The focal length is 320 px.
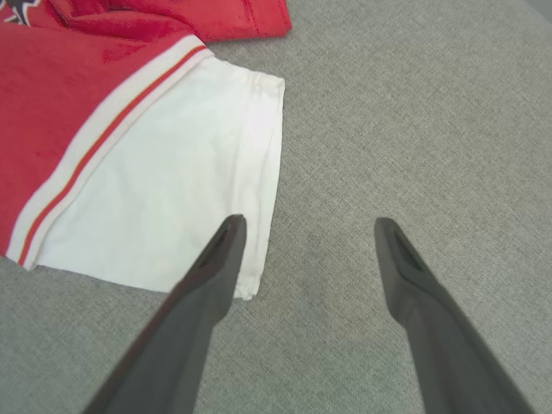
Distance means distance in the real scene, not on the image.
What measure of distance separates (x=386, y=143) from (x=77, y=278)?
196 millimetres

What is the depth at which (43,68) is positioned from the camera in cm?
17.5

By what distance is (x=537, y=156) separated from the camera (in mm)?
203

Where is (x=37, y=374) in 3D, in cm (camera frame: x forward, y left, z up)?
(18.6, 13.2, -9.3)

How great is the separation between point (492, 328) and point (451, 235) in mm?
59

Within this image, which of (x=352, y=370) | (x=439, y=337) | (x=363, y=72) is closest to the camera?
(x=439, y=337)

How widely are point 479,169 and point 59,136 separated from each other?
0.250 meters

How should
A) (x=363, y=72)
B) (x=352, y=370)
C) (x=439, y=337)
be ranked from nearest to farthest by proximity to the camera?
(x=439, y=337) → (x=352, y=370) → (x=363, y=72)

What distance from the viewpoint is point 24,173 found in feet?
0.598

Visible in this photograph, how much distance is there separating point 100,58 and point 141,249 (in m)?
0.107

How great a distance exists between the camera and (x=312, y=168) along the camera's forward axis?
19.2 centimetres

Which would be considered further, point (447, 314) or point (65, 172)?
point (65, 172)

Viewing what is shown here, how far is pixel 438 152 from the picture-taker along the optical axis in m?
0.198

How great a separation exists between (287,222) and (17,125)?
0.158 m

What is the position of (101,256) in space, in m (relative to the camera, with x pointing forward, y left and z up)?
(0.185, 0.096, -0.027)

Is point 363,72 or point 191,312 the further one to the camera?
point 363,72

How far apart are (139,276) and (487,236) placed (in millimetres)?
205

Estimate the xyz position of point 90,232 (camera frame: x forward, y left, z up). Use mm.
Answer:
(185, 102, -14)

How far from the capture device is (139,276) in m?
0.184

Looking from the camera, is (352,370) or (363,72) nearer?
(352,370)

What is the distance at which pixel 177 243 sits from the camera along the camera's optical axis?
0.185 m

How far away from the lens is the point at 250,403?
7.03 inches

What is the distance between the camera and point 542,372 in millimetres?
181
